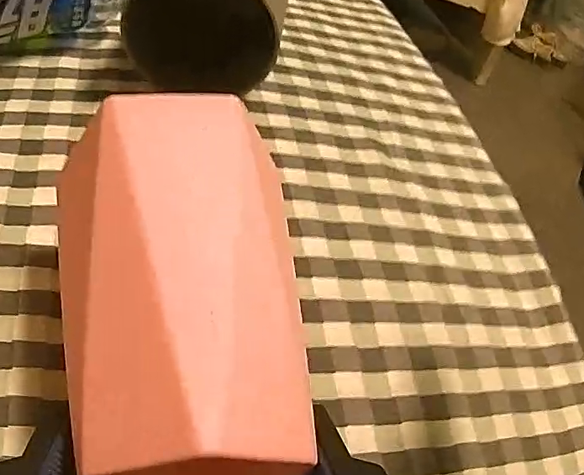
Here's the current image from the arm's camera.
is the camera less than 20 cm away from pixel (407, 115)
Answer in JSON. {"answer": false}
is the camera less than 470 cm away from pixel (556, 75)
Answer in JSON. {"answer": true}
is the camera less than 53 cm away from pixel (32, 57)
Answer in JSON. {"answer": true}
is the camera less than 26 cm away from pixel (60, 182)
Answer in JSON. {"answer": true}
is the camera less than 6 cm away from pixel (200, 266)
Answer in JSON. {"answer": false}
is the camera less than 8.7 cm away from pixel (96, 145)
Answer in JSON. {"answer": false}
